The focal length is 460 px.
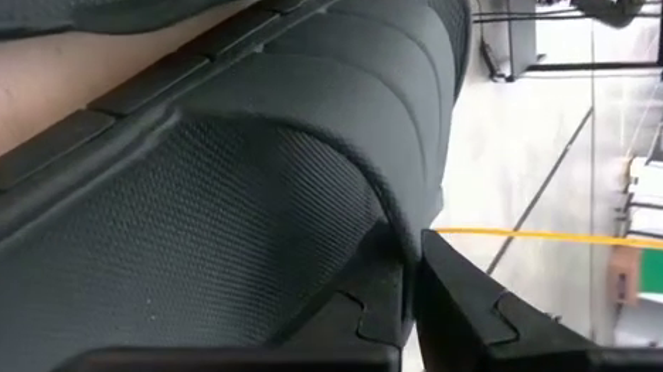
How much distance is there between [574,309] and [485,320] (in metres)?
5.231

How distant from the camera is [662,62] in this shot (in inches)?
82.10

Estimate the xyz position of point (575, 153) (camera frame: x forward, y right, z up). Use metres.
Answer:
(3.963, 2.201, 0.293)

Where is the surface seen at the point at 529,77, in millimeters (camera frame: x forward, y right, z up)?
(2859, 1281, 706)

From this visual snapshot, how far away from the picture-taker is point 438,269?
8.2 centimetres

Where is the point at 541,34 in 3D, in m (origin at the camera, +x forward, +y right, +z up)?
(2.742, 1.315, 0.946)

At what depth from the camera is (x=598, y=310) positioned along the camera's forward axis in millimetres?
5123

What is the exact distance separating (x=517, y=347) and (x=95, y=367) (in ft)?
0.148

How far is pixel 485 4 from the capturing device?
239.1 centimetres

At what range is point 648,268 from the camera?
5.291 metres

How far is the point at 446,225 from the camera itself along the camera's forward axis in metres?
2.439

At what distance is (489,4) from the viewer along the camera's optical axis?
2424mm

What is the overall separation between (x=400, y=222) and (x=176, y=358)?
0.062 meters

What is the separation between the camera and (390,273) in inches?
3.21

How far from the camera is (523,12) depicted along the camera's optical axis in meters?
2.523
